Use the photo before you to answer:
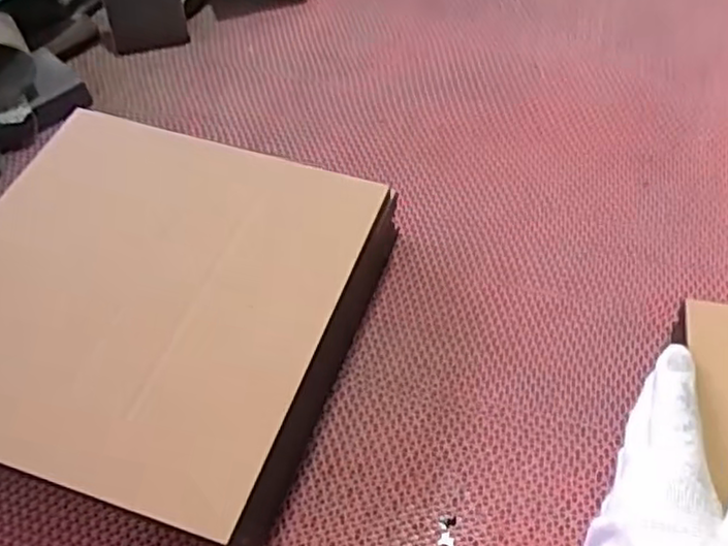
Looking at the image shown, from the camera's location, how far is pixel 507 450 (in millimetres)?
445

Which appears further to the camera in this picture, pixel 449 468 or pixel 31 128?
pixel 31 128

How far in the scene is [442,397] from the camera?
47.0 centimetres

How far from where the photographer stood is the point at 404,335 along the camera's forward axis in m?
0.496

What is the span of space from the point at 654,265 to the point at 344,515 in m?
0.287

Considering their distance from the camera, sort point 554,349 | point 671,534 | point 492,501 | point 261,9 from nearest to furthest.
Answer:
point 671,534
point 492,501
point 554,349
point 261,9

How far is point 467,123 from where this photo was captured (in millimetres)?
614

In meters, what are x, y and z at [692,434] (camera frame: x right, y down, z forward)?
(0.157, 0.077, 0.333)

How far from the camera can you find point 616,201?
21.84 inches

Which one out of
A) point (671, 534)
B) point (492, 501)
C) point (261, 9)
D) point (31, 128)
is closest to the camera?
point (671, 534)

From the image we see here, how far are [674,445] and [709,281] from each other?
22.1 centimetres

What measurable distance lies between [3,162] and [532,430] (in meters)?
0.464

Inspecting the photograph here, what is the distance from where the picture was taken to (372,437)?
1.495 feet

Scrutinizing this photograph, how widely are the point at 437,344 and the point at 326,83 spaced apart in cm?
28.0

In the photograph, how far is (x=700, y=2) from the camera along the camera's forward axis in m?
0.676

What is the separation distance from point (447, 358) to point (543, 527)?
0.126 m

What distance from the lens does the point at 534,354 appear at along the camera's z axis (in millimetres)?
485

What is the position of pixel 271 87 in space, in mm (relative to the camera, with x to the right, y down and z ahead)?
(-82, -166, 641)

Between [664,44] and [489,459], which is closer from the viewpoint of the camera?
[489,459]

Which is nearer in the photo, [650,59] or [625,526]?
[625,526]

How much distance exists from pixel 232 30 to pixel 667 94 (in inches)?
15.80

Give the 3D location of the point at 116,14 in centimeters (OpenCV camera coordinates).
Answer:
(-22.0, -23.1, 64.8)

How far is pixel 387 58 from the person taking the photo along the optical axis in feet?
2.163
